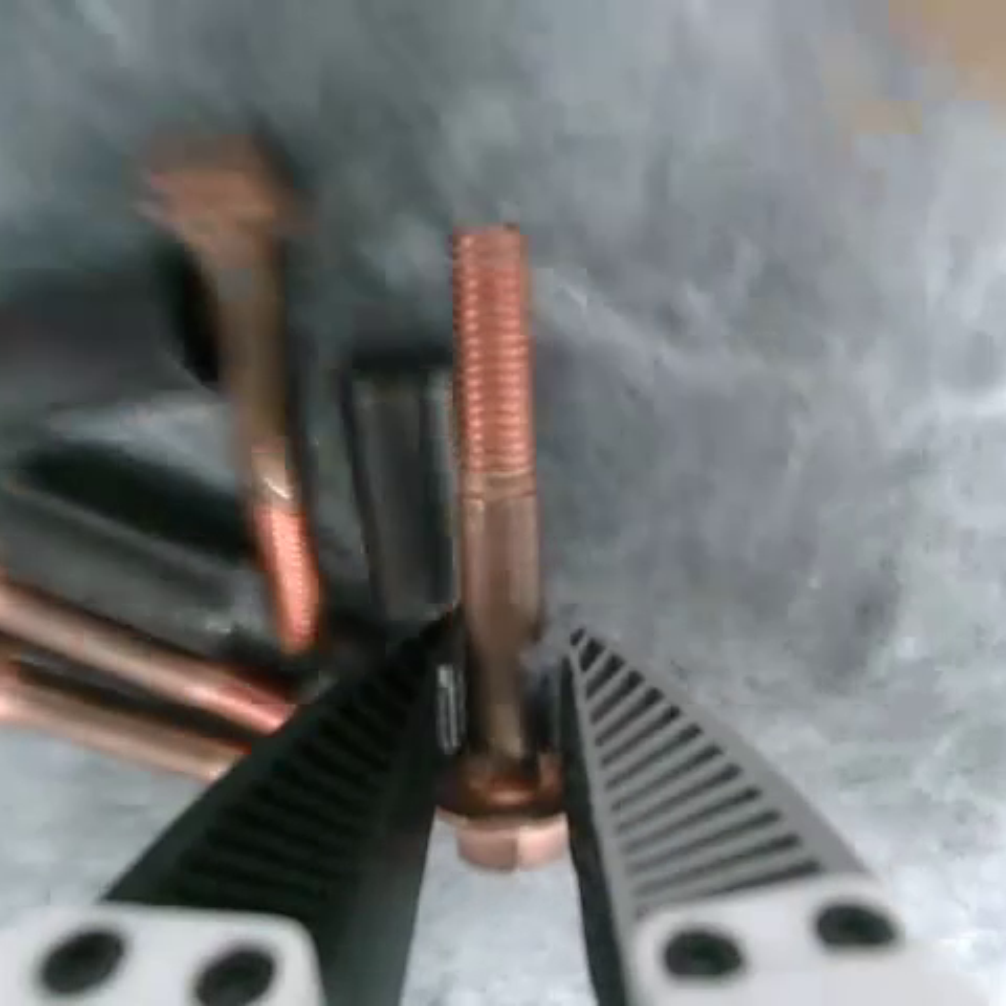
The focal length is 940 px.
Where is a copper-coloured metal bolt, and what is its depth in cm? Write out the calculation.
Position in the image: (493, 399)
Endpoints: (492, 229), (505, 770)
Size in the image = √((505 - 492)² + (770 - 229)²) = 541 px
Real size ≈ 6.9 cm
Depth = focal length × real size / size in the image = 940 × 6.9 / 541 = 12.0 cm
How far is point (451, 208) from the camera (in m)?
0.131
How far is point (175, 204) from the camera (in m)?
0.128
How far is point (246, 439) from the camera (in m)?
0.138
